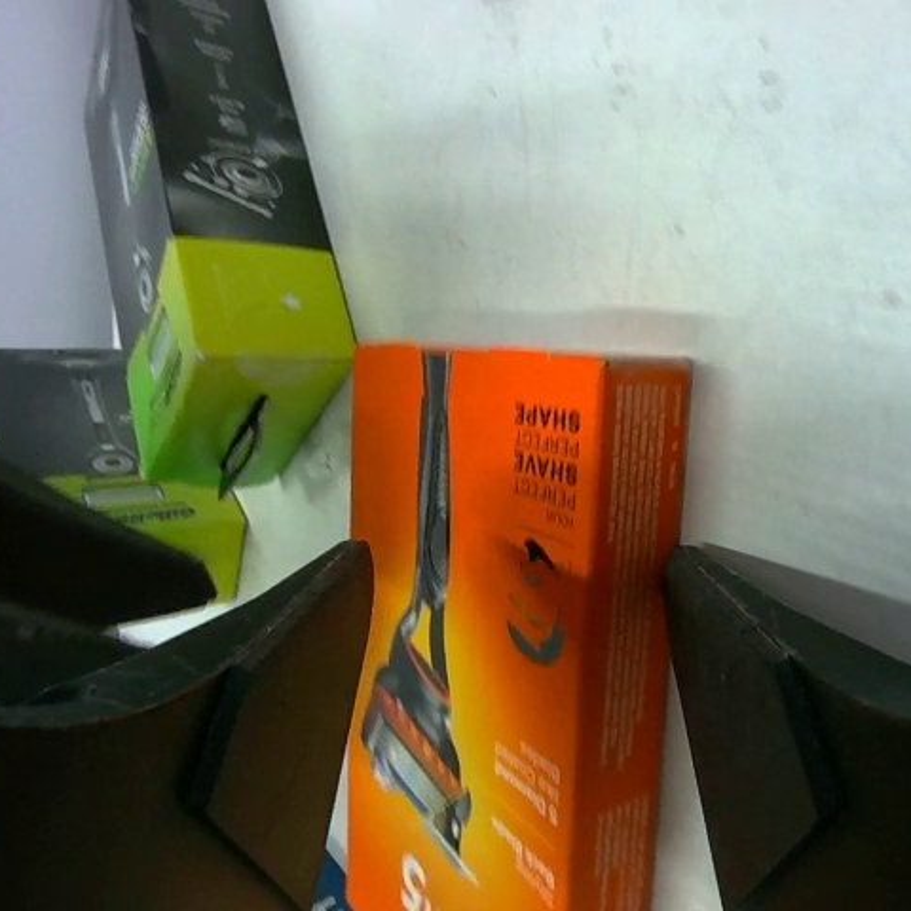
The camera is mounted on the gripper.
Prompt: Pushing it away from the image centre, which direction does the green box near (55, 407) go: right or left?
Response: Left.

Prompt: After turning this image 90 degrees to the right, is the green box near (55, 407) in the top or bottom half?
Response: Top.

